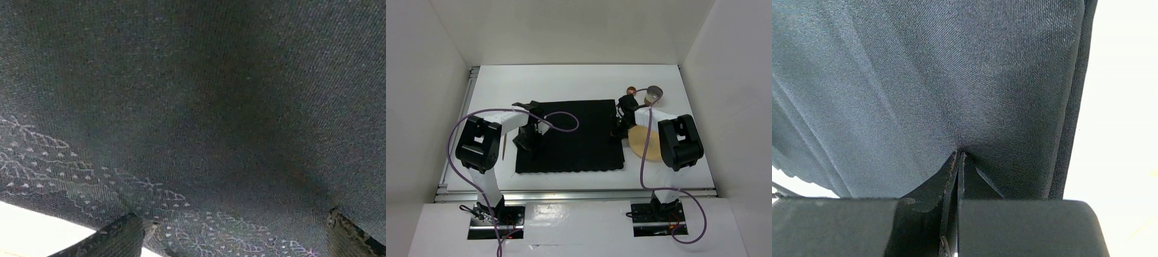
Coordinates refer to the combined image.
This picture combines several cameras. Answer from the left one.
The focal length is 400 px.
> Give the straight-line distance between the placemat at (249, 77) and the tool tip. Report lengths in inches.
I estimate 2.7 inches.
